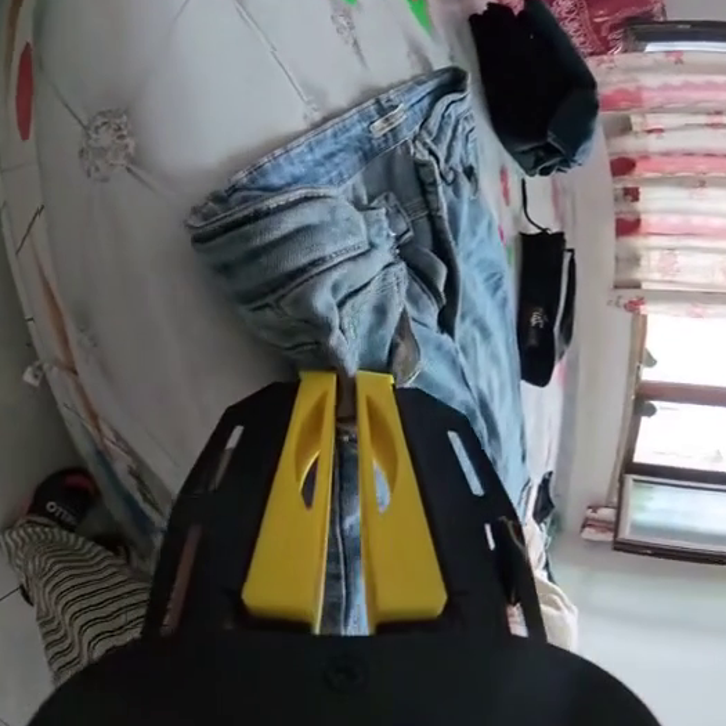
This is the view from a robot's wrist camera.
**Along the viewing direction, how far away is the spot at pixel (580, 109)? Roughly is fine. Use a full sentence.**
The spot at pixel (580, 109) lies at roughly 21 inches from the camera.

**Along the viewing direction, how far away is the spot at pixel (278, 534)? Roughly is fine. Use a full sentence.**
The spot at pixel (278, 534) lies at roughly 3 inches from the camera.

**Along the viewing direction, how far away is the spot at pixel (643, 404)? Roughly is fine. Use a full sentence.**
The spot at pixel (643, 404) lies at roughly 88 inches from the camera.

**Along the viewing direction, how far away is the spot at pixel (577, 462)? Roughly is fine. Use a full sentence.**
The spot at pixel (577, 462) lies at roughly 94 inches from the camera.

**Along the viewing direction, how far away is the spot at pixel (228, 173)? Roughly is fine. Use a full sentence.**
The spot at pixel (228, 173) lies at roughly 7 inches from the camera.

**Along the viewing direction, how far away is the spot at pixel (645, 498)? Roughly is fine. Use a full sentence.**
The spot at pixel (645, 498) lies at roughly 91 inches from the camera.

